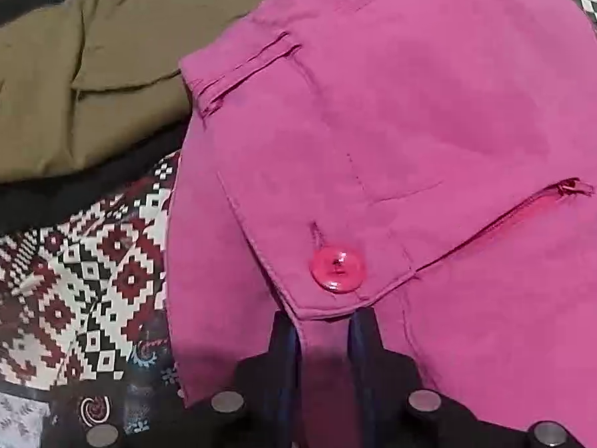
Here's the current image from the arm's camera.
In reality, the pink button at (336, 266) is 1.6 cm wide.
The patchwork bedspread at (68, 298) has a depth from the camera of 18.9 cm.
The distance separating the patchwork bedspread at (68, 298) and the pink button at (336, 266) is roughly 16.2 cm.
